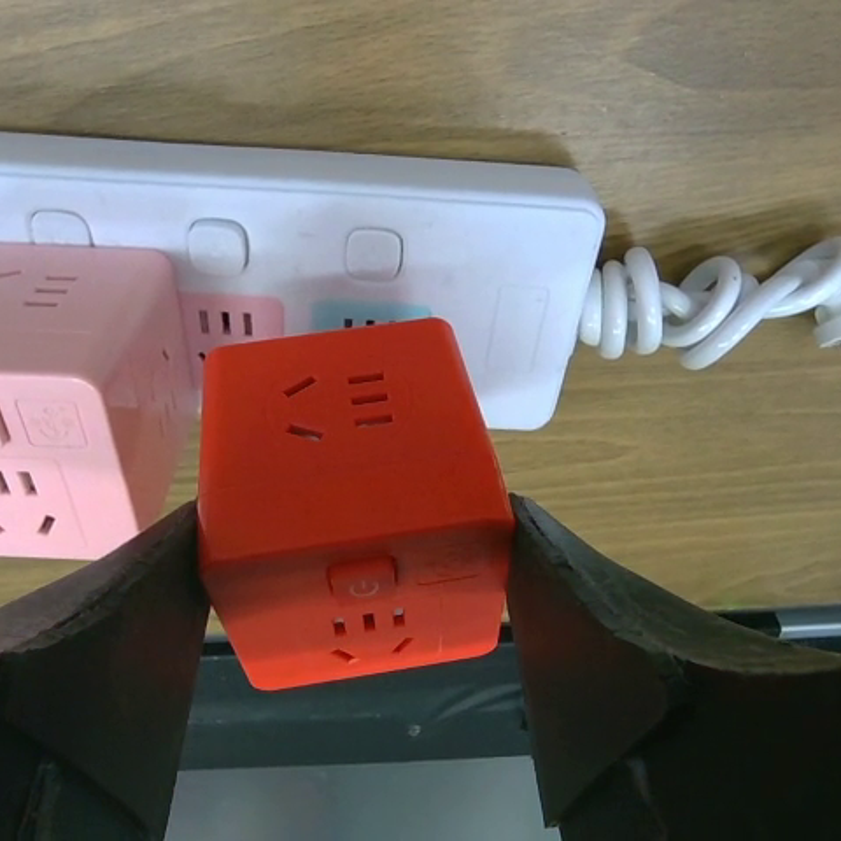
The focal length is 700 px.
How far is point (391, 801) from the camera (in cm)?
47.4
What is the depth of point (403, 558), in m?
0.129
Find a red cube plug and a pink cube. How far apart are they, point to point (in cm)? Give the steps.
Red cube plug: at (349, 491), depth ≈ 13.0 cm
Pink cube: at (14, 393), depth ≈ 14.5 cm
Difference across the image ≈ 7.4 cm
Depth difference = 14.5 - 13.0 = 1.5 cm
Total distance = sqrt(difference across the image^2 + depth difference^2) = sqrt(7.4^2 + 1.5^2) = 7.6 cm
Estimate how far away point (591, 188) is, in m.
0.192
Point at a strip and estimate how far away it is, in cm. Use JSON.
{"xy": [487, 230], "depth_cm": 18.6}
